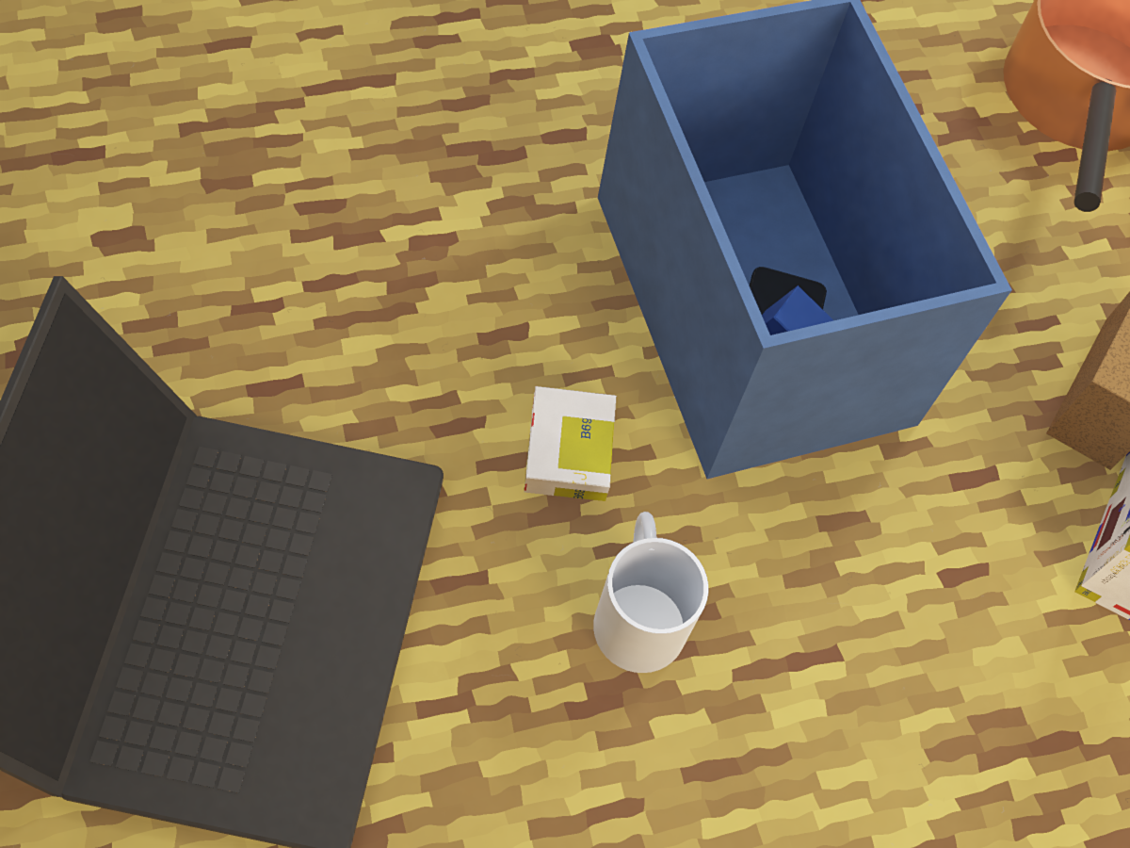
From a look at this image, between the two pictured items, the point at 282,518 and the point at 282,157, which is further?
the point at 282,157

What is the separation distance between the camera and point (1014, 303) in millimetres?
1303

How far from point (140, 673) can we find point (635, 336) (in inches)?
19.77

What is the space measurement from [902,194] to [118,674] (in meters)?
0.723

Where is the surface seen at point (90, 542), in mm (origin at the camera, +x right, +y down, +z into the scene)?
(-350, 87, 1036)

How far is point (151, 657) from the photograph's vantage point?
1.064m

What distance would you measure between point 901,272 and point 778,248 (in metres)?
0.154

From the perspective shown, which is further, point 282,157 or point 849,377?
point 282,157

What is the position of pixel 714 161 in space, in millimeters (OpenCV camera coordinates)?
(139, -244, 1304)

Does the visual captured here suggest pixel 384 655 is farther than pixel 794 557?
No

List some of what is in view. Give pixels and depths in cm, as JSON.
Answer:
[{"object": "laptop", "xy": [193, 596], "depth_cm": 108.7}]

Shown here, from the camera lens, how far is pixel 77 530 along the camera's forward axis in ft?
3.350

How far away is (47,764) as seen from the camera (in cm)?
99.6

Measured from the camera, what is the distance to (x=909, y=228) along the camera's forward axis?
114.9cm

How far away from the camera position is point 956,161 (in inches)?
54.10

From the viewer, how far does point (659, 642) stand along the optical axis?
1040mm

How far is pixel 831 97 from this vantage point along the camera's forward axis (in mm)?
1230

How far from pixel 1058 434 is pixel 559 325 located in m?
0.449
